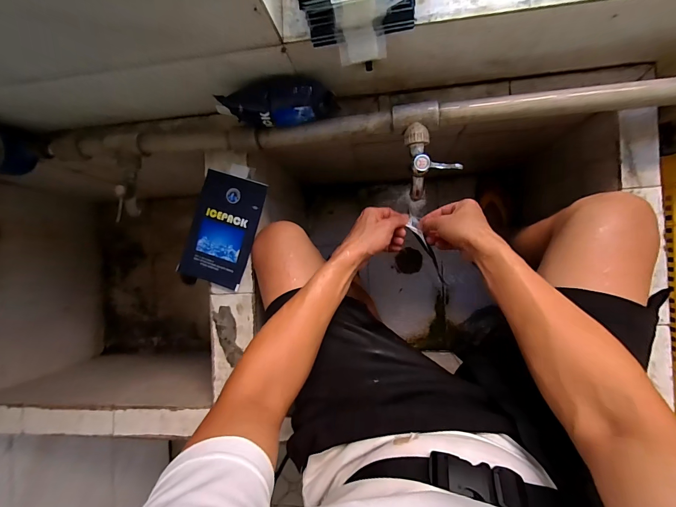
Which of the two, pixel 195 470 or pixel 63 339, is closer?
pixel 195 470

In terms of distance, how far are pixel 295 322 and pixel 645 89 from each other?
1.650 ft

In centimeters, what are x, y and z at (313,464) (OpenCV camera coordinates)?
(-3.1, 26.8, 42.6)

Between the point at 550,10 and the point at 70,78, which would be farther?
the point at 70,78

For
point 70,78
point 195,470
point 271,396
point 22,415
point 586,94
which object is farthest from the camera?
point 22,415

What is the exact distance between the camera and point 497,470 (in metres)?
0.323

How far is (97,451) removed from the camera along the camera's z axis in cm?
100.9

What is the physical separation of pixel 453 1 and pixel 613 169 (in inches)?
13.85

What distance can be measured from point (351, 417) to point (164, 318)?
81.7 cm

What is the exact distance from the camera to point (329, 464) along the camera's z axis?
1.350ft

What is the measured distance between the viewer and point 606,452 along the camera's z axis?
255 millimetres

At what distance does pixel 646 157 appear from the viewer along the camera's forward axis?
0.485 m

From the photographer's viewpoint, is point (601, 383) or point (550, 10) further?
point (550, 10)

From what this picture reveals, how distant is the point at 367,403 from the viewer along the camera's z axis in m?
0.426

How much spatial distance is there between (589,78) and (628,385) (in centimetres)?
44.1

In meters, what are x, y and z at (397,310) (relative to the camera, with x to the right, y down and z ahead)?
(0.164, 0.157, 0.924)

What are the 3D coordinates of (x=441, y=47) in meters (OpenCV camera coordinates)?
(0.133, -0.264, 0.432)

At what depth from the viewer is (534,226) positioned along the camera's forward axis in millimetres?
575

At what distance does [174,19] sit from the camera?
22.60 inches

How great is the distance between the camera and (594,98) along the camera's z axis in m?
0.420

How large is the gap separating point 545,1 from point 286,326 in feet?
1.513

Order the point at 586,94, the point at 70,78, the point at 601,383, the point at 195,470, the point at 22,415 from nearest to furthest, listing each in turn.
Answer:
the point at 195,470 < the point at 601,383 < the point at 586,94 < the point at 70,78 < the point at 22,415

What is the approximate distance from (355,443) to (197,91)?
576mm
